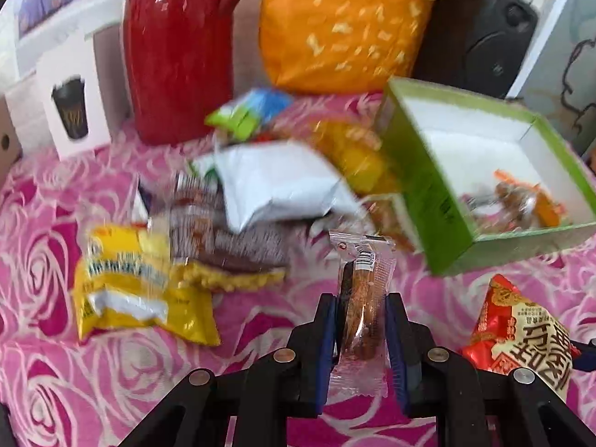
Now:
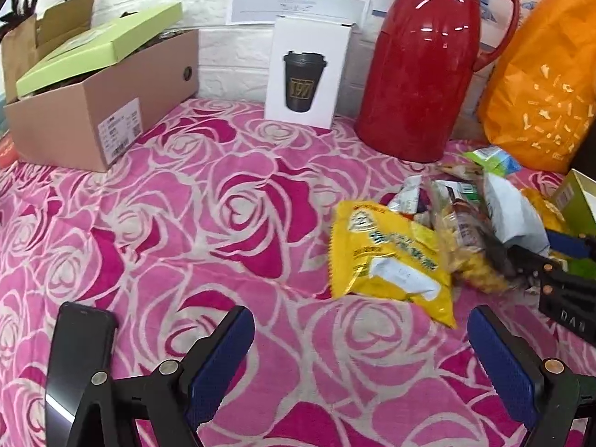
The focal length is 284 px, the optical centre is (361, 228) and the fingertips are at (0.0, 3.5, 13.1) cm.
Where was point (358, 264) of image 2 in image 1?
[81, 306]
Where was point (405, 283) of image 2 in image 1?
[132, 312]
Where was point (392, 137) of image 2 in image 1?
[162, 124]
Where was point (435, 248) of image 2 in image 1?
[168, 257]
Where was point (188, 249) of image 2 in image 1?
[17, 327]
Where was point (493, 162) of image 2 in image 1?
[237, 117]
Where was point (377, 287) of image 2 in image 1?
[120, 319]
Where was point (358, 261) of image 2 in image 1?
[81, 302]
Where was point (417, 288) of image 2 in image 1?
[145, 314]
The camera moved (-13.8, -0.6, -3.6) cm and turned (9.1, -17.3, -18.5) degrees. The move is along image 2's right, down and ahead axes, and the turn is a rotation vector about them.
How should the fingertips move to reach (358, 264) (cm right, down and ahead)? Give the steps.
In image 1: (81, 306)
Lens distortion: too large to triangulate
Depth: about 18.0 cm
Right of the camera = (x - centre x) * depth / focal length = (358 - 361) * 18.0 / 284 = -0.2 cm
Down from the camera = (y - centre y) * depth / focal length = (264 - 228) * 18.0 / 284 = 2.3 cm
Offset = (right, down, depth) - fingertips = (-0.2, 2.3, 18.0) - (0.0, 3.5, 13.1) = (-0.2, -1.2, 4.9) cm
Would the fingertips close on that exact spot? no
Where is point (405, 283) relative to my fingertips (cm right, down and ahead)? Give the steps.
In image 1: (132, 312)
Lens distortion: too large to triangulate
Depth: about 19.1 cm
Right of the camera = (x - centre x) * depth / focal length = (405 - 361) * 19.1 / 284 = 3.0 cm
Down from the camera = (y - centre y) * depth / focal length = (283 - 228) * 19.1 / 284 = 3.7 cm
Offset = (right, down, depth) - fingertips = (3.0, 3.7, 19.1) - (0.0, 3.5, 13.1) = (3.0, 0.2, 6.0) cm
Would the fingertips close on that exact spot? no
